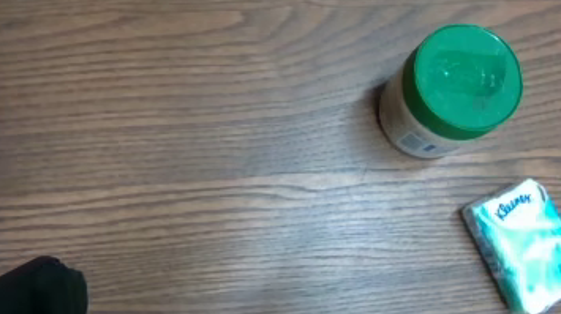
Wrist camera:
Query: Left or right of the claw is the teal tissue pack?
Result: right
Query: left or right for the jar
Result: right
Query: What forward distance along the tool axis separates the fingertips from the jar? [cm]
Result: ~19 centimeters
